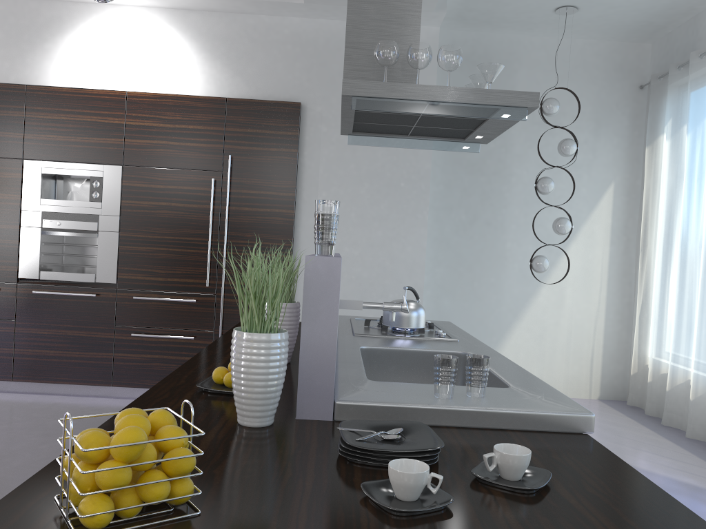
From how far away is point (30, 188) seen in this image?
4.92 meters

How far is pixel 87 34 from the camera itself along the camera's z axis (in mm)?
4960

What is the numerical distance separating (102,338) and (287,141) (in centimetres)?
219

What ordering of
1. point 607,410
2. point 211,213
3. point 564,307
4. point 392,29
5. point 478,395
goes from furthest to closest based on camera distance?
1. point 564,307
2. point 607,410
3. point 211,213
4. point 392,29
5. point 478,395

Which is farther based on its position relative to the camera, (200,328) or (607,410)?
(607,410)

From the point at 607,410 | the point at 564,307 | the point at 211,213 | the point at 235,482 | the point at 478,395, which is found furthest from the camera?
the point at 564,307

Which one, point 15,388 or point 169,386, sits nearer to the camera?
point 169,386

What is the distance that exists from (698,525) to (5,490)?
3193 mm

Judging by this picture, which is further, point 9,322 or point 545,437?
point 9,322

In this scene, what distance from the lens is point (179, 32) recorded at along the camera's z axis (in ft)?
16.3

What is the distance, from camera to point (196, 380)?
205cm

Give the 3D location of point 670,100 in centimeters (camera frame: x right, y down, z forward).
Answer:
(277, -143, 534)

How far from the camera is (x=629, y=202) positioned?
19.6 ft

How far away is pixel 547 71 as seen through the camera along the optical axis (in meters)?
5.93

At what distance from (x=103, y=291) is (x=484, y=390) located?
397 cm

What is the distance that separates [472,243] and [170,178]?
2866mm

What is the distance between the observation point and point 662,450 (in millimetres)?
4461

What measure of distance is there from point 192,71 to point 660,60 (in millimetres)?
4293

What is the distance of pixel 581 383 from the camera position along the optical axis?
6.01m

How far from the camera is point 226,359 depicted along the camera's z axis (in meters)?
2.47

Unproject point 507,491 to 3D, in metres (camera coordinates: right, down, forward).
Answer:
(0.31, 0.46, 1.23)

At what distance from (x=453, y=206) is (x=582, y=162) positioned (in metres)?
1.33

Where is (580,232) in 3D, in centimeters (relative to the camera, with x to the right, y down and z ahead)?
(222, -31, 597)
